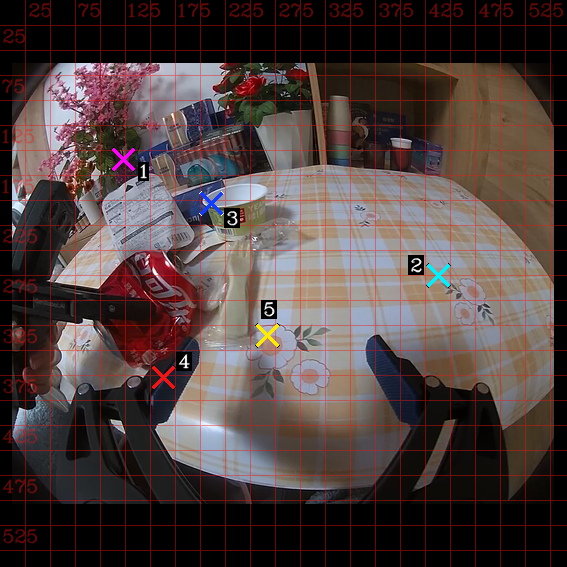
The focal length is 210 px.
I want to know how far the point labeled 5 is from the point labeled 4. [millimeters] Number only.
98
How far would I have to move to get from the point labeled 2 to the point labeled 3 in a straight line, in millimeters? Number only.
289
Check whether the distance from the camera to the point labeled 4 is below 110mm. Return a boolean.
true
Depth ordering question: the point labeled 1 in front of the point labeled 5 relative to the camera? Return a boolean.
false
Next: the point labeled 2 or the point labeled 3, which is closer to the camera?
point labeled 2
